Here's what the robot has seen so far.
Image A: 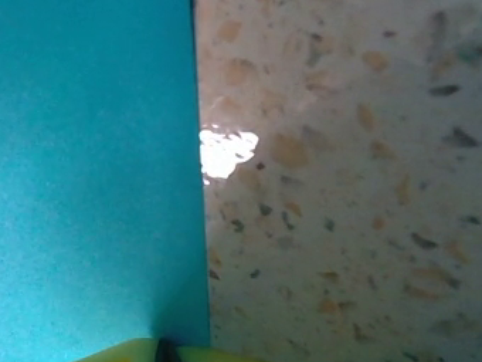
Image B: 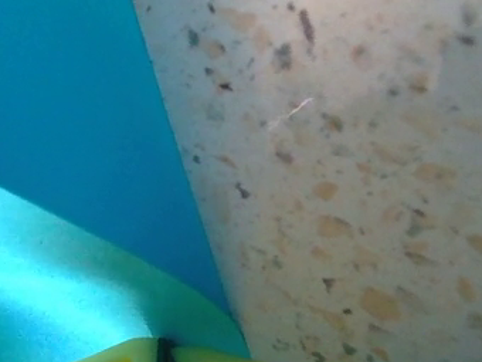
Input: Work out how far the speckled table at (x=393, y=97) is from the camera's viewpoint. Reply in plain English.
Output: The speckled table at (x=393, y=97) is at a depth of 54 millimeters.
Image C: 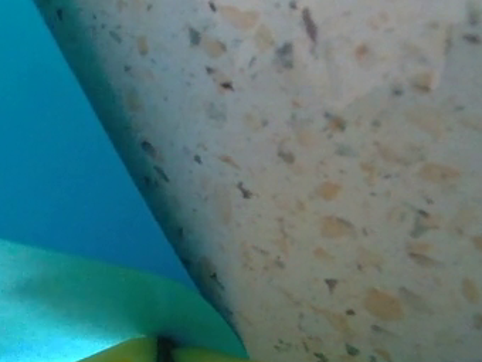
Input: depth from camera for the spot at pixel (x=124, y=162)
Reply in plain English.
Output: The camera is separated from the spot at pixel (x=124, y=162) by 77 millimeters.
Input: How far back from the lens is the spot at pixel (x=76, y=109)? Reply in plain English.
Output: The camera sees the spot at pixel (x=76, y=109) at a depth of 68 millimeters.
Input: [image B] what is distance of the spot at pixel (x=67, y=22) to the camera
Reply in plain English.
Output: The camera depth at the spot at pixel (x=67, y=22) is 65 millimeters.
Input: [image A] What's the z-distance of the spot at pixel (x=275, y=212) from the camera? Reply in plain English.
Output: The spot at pixel (x=275, y=212) is at a depth of 68 millimeters.
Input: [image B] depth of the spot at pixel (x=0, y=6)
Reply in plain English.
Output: The camera sees the spot at pixel (x=0, y=6) at a depth of 66 millimeters.
